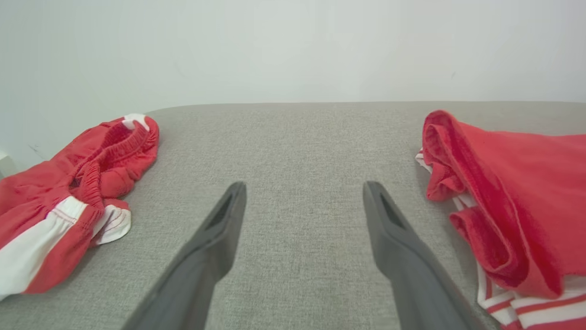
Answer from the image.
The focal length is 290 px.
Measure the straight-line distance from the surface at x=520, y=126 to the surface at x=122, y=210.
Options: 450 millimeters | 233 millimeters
450 millimeters
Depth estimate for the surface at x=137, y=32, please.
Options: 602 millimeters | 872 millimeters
602 millimeters
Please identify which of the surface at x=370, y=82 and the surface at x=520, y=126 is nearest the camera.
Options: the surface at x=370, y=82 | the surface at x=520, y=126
the surface at x=520, y=126
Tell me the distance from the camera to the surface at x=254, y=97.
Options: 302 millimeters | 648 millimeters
648 millimeters
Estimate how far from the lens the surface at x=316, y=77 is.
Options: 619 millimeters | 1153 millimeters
619 millimeters
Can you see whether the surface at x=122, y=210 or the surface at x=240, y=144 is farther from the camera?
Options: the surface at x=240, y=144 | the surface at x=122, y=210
the surface at x=240, y=144
